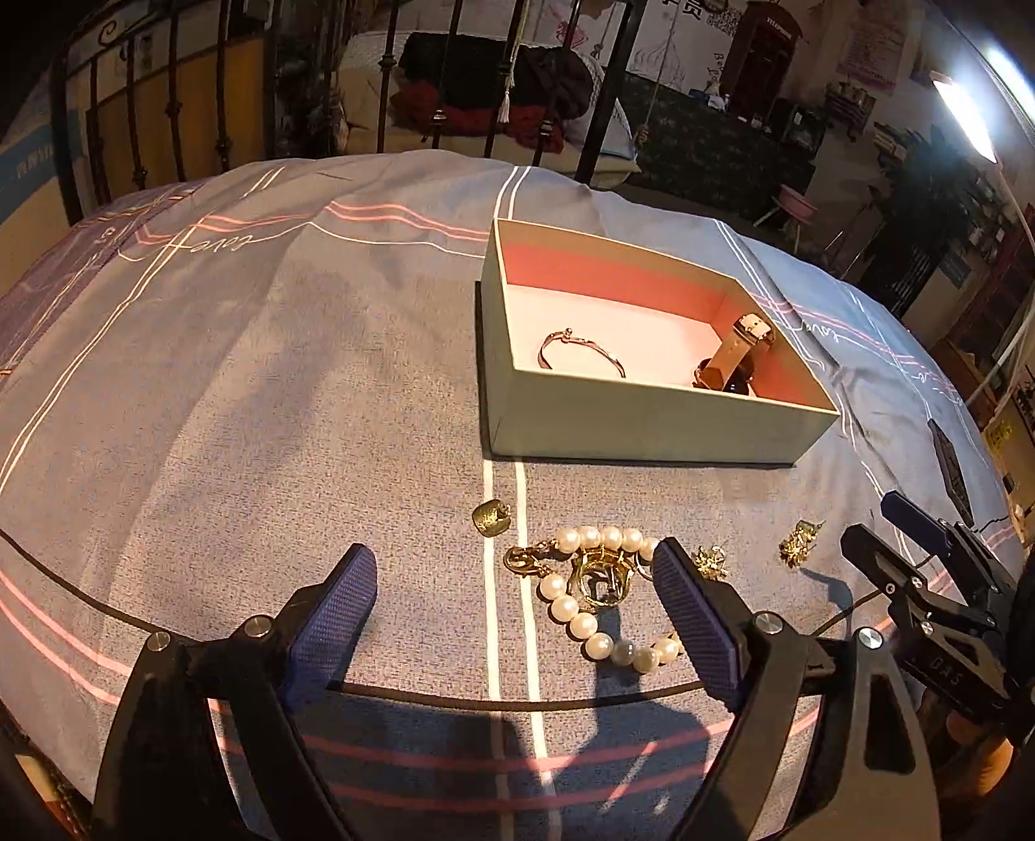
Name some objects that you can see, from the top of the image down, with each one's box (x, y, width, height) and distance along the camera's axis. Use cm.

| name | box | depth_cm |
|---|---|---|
| red cloth | [391, 81, 172, 72] | 94.1 |
| pink stool | [754, 184, 63, 72] | 195.5 |
| open cardboard box | [481, 219, 357, 246] | 23.9 |
| wristwatch | [695, 313, 80, 80] | 20.6 |
| gold earring | [472, 499, 39, 39] | 15.4 |
| gold earring | [779, 520, 44, 49] | 16.9 |
| pearl bracelet | [504, 526, 178, 147] | 14.5 |
| gold earring | [691, 545, 36, 36] | 15.6 |
| gold ring | [569, 547, 67, 62] | 14.5 |

